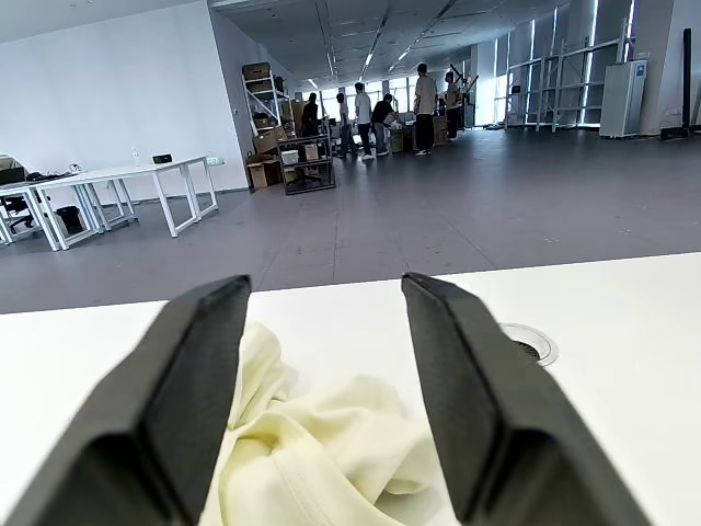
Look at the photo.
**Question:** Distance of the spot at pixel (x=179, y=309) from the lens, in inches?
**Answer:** 2.8 in

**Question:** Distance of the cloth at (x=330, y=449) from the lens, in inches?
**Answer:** 8.7 in

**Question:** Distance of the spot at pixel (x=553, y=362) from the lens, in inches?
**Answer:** 11.7 in

